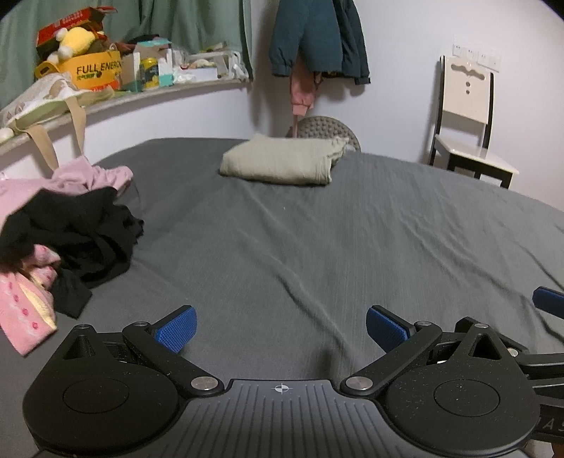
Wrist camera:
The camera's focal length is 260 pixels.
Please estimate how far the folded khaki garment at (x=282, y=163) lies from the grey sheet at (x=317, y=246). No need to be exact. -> 18 centimeters
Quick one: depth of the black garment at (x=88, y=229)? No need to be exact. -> 21 centimeters
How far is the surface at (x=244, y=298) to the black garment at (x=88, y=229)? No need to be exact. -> 17 centimeters
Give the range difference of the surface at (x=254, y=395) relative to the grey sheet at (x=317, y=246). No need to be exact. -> -21 centimeters
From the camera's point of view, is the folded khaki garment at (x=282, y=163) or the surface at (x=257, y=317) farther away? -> The folded khaki garment at (x=282, y=163)
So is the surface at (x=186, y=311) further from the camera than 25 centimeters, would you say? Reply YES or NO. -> NO
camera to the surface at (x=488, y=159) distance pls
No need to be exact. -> 91 centimeters
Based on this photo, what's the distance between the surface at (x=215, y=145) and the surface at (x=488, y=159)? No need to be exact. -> 119 centimeters
